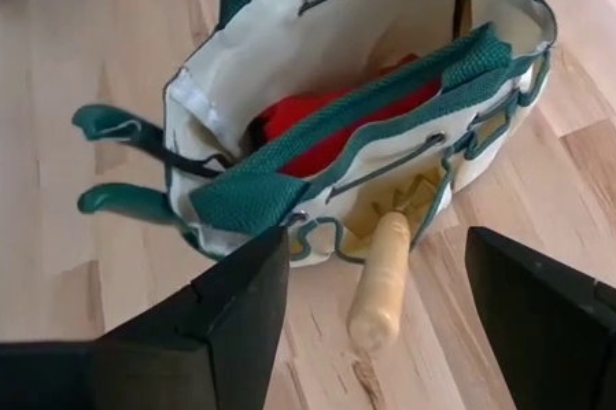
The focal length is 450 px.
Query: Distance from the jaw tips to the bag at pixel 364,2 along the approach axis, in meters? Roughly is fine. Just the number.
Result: 0.10
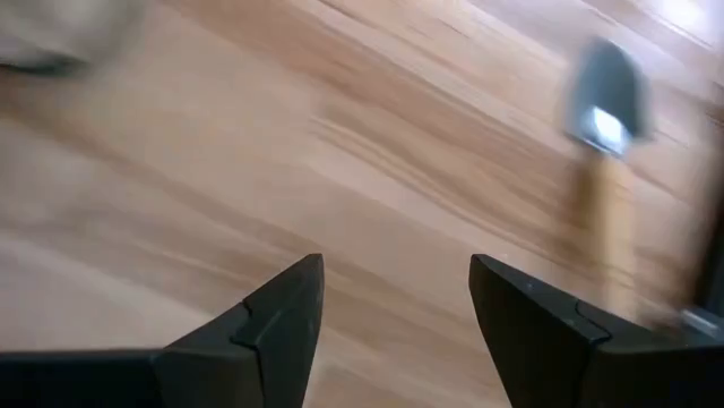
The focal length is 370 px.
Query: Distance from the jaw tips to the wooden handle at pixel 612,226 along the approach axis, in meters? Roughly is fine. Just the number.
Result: 0.11
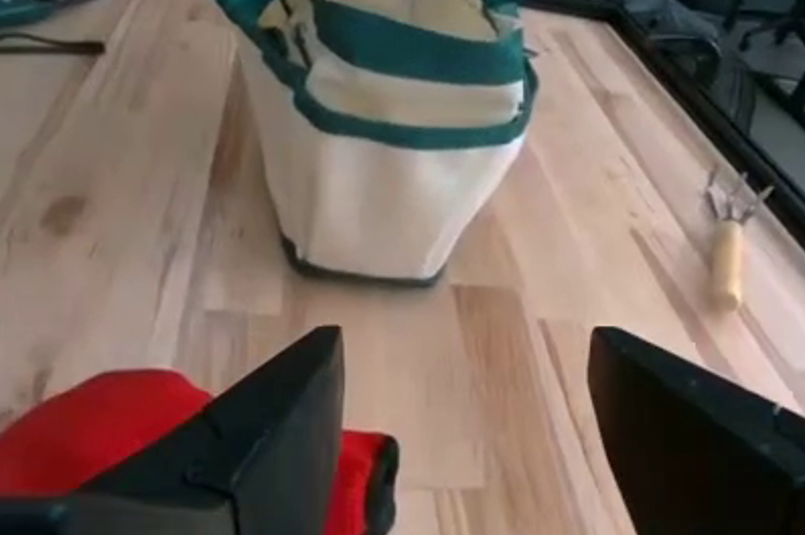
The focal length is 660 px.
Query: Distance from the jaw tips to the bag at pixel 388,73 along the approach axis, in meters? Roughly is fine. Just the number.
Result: 0.15
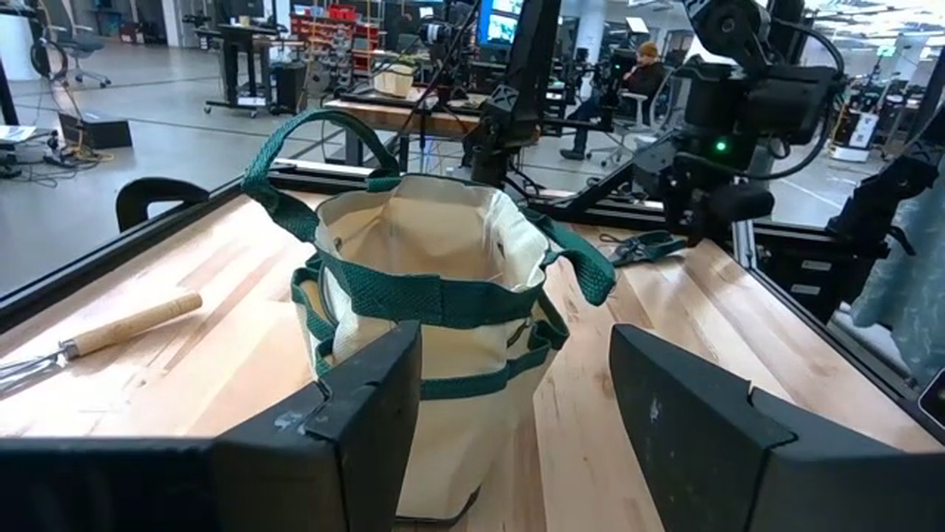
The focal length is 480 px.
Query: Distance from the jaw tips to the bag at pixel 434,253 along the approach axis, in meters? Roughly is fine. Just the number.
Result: 0.26
